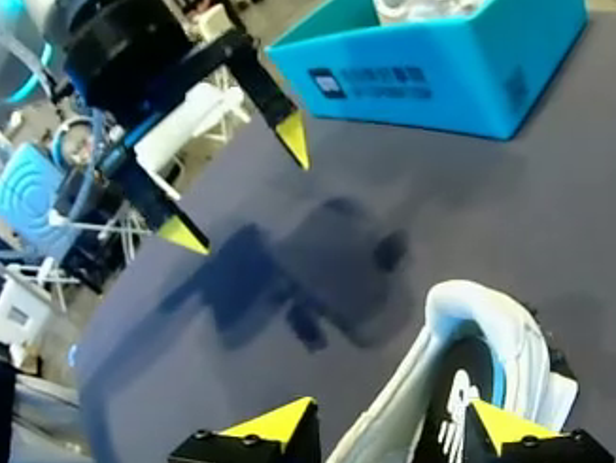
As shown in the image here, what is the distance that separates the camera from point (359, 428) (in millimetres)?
180

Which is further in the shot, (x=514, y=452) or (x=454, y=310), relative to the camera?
(x=454, y=310)

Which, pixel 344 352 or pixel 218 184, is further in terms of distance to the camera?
pixel 218 184

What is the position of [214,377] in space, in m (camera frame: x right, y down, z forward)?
(-0.108, 0.155, 0.408)

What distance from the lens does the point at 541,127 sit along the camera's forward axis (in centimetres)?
34.6

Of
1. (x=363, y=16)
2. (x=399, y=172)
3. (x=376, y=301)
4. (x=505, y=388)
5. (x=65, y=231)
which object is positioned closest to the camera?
(x=505, y=388)

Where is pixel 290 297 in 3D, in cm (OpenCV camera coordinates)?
(-2.0, 6.8, 41.1)

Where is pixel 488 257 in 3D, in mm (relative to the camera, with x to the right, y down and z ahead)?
(145, 21, 298)

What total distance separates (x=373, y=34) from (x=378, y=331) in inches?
11.70

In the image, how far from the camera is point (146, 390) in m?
0.474

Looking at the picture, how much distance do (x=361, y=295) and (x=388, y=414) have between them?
0.170 meters

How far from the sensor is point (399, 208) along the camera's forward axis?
15.52 inches

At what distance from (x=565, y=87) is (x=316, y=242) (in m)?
0.336

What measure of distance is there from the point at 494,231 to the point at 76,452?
1817 mm

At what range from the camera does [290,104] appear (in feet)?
0.840

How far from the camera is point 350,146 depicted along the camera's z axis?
0.520m

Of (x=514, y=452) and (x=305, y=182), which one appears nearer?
(x=514, y=452)

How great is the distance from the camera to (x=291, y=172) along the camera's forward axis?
56.7cm

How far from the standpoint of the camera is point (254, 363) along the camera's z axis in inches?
15.15

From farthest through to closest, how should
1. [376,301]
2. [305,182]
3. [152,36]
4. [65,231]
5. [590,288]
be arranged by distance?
[65,231] > [305,182] > [376,301] > [590,288] > [152,36]

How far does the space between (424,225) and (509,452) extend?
0.305 meters

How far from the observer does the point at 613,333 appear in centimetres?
20.0

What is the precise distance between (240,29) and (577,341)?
30.6 centimetres
